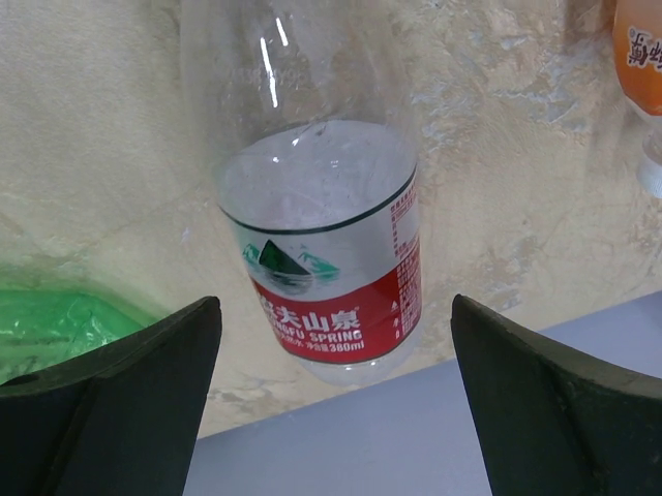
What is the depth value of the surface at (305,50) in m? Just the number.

0.132

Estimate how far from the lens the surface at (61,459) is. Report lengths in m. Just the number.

0.066

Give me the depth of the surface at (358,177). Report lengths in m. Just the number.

0.103

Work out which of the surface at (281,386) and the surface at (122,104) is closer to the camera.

surface at (122,104)

